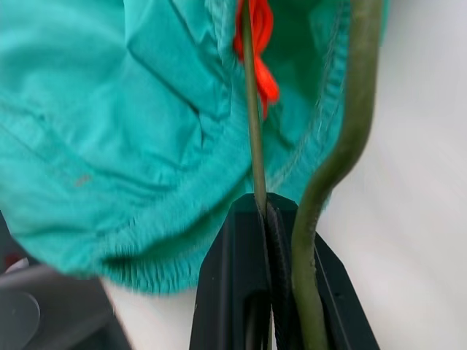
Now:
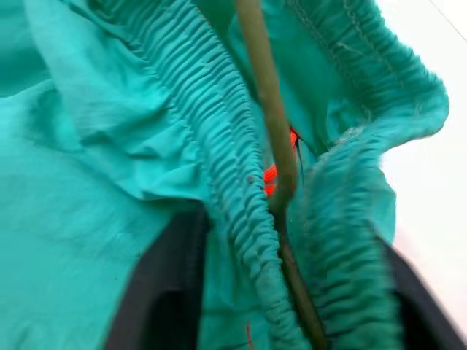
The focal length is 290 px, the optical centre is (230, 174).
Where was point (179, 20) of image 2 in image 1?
out of view
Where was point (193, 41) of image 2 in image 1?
out of view
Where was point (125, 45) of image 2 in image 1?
out of view
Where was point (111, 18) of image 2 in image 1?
out of view
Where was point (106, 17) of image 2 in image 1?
out of view
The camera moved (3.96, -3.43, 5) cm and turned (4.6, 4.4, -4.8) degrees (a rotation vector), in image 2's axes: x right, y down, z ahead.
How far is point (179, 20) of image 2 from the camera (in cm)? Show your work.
Match in image 1: out of view, so can't triangulate
Depth ≈ 8.2 cm
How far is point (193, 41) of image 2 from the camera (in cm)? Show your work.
Match in image 1: out of view, so can't triangulate
Depth ≈ 8.3 cm
